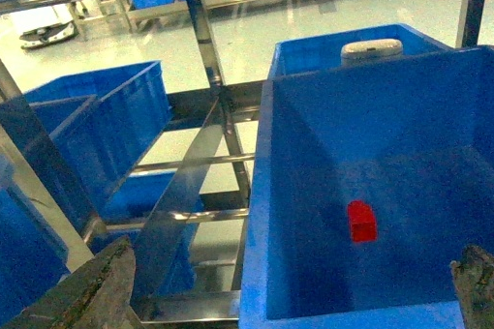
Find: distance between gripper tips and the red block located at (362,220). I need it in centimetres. 42.4
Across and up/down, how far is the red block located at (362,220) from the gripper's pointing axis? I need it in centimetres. 11.9 to the right, 24.7 down
